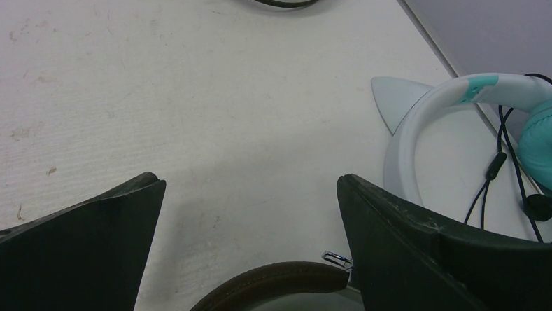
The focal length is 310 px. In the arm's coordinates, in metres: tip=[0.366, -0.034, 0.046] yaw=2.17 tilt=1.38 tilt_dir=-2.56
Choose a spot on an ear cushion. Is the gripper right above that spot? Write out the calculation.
Ear cushion: at (536, 141)
Where the gripper would land: (244, 204)
Error right in the picture ≈ 0.195 m
Error up in the picture ≈ 0.043 m
Picture right, in the arm's axes = (cos(yaw), sin(yaw)) = (cos(2.17), sin(2.17)) = (-0.564, 0.826)
Picture up, in the arm's axes = (-sin(yaw), cos(yaw)) = (-0.826, -0.564)
Move = error right · picture right + error up · picture up = 0.195 · (-0.564, 0.826) + 0.043 · (-0.826, -0.564) = (-0.145, 0.137) m
Target = tip + move = (0.366, -0.034) + (-0.145, 0.137) = (0.221, 0.103) m
Length of the move = √((-0.145)² + 0.137²) = 0.199 m
Lined up (within 0.02 m)? 0.199 ≥ 0.02, so no
